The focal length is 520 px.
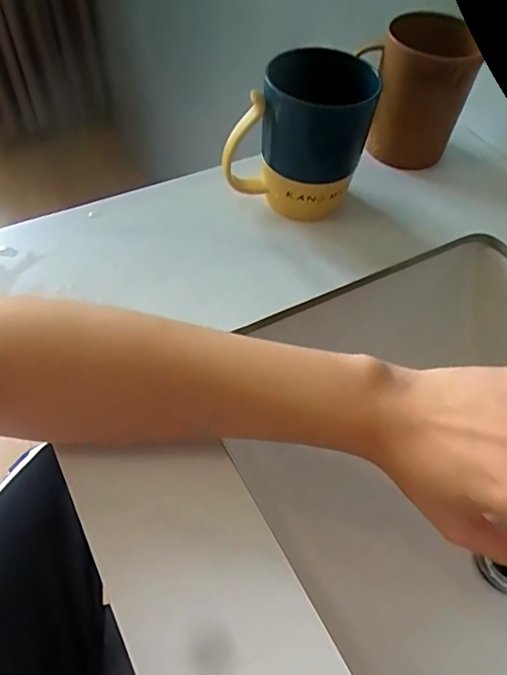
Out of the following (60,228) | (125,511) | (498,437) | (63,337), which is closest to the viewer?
(498,437)

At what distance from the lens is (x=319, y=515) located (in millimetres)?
406

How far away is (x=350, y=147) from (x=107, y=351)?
0.246 m

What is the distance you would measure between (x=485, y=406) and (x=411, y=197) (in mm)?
286

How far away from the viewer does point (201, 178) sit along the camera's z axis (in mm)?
461

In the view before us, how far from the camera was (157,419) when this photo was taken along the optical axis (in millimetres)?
300

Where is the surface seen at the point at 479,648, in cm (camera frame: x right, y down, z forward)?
(17.1, 23.7, 39.5)

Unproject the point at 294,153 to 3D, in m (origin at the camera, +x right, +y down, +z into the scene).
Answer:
(0.031, -0.142, 0.399)

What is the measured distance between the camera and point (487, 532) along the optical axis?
0.291 metres

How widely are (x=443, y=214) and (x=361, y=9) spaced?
0.371 metres

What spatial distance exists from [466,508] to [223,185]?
302 millimetres

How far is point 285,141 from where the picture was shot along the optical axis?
1.306ft

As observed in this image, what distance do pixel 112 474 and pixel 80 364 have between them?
0.070 m

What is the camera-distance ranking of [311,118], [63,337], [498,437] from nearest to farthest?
[498,437] → [63,337] → [311,118]

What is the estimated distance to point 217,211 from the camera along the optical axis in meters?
0.436

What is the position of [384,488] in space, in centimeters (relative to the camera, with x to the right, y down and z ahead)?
(11.5, 13.2, 45.4)

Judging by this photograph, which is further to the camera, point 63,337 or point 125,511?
point 125,511

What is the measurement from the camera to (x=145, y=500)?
12.13 inches

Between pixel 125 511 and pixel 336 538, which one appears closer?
pixel 125 511

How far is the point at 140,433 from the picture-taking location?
0.992ft

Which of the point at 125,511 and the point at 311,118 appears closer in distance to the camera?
the point at 125,511

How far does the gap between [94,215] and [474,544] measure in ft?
1.195

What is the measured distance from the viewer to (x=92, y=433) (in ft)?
0.986
